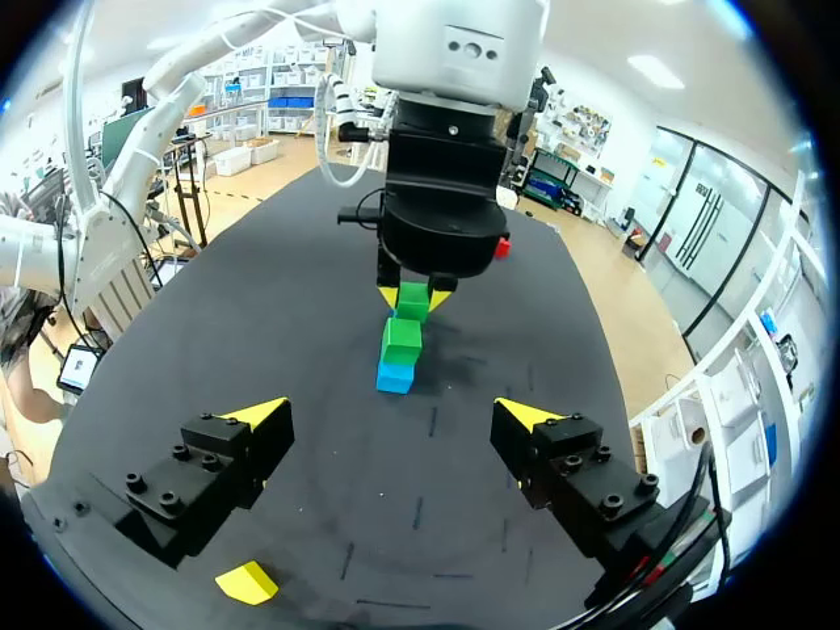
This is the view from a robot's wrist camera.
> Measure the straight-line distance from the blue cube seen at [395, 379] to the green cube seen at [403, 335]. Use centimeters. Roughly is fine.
approx. 4cm
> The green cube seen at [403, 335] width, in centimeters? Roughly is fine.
approx. 3cm
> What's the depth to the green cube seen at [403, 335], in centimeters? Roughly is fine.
approx. 24cm
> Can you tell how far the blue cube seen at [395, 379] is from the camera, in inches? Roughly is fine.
approx. 10in
